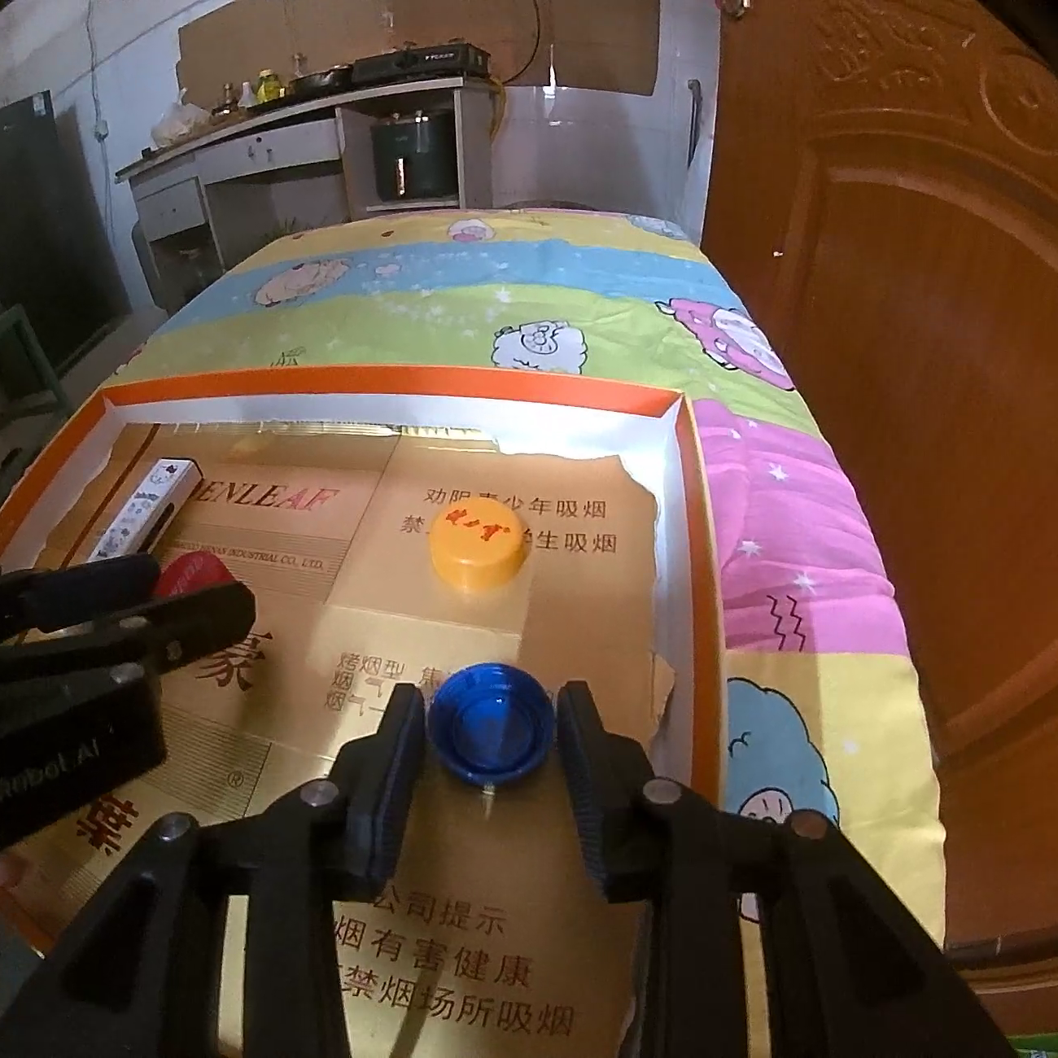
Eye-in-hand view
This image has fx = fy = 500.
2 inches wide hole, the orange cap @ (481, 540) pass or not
yes
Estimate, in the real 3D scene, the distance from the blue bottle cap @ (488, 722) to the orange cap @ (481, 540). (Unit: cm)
5.8 centimeters
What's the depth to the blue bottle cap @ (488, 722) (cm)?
11.6 centimeters
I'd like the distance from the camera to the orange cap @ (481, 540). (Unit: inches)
6.0 inches
